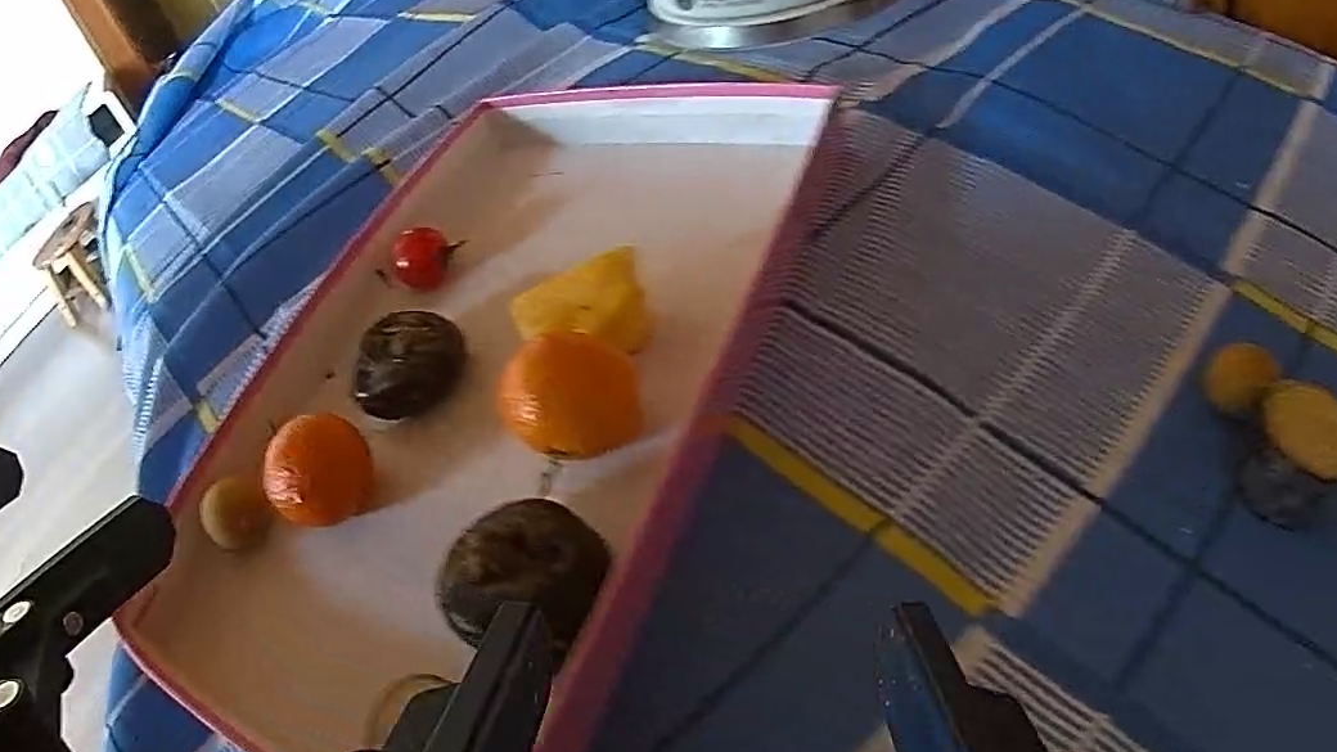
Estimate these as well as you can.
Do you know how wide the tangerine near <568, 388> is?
Around 0.042m
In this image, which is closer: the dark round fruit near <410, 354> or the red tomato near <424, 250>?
The dark round fruit
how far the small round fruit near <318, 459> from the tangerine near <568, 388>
Around 0.094m
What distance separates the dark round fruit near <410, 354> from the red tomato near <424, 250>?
Around 0.067m
